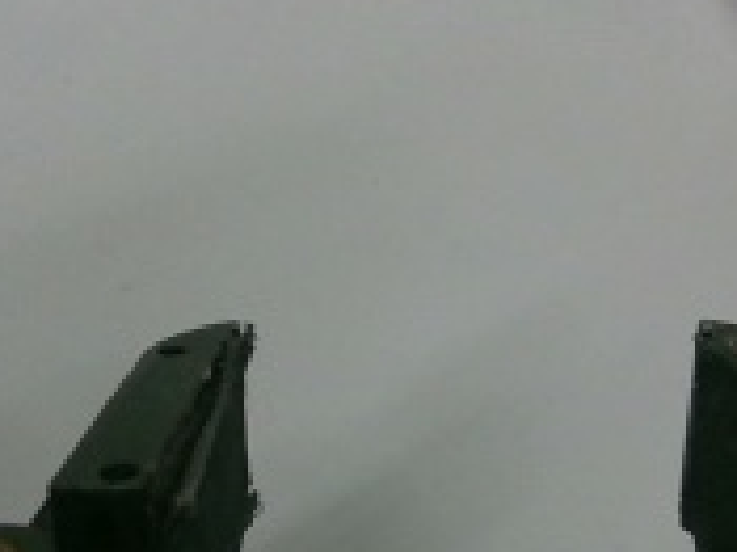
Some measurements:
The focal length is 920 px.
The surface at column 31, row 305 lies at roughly 15.0 cm from the camera.
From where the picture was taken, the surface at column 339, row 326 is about 15.7 cm away.
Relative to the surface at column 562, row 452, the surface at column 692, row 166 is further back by 4.0 cm.
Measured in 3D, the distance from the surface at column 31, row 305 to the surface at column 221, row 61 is 6.5 cm.
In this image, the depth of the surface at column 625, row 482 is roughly 14.9 cm.
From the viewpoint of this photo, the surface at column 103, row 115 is 17.4 cm away.
